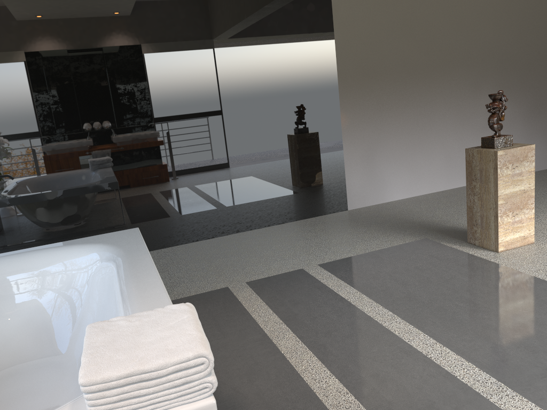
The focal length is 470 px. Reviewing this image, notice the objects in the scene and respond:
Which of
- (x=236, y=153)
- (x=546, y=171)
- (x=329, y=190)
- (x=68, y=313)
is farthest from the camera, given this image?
(x=546, y=171)

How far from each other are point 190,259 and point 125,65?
5.43 feet

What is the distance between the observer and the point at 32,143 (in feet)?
12.1

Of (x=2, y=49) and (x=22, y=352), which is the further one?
(x=2, y=49)

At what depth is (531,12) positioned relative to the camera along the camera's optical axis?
524cm

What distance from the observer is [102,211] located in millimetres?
3957

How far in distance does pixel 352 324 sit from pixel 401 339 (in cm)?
28

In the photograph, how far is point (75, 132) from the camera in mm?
3787

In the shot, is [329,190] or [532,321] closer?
[532,321]

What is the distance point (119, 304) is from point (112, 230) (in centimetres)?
230

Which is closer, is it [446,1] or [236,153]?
[236,153]

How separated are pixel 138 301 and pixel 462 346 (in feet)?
4.74

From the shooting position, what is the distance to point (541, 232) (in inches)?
139

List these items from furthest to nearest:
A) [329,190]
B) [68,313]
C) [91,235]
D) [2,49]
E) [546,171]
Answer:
[546,171] > [329,190] > [91,235] > [2,49] > [68,313]

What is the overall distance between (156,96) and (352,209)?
2198 mm

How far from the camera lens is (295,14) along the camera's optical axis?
169 inches

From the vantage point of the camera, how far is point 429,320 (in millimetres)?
2419

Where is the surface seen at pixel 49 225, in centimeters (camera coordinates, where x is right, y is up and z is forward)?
(-181, -20, 383)

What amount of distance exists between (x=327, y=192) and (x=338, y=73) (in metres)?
1.15

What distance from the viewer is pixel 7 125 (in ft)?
11.8

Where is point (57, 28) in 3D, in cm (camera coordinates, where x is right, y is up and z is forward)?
(-165, 132, 363)

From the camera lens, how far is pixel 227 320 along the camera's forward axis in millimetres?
2663

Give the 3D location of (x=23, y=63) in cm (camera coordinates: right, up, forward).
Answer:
(-189, 104, 358)
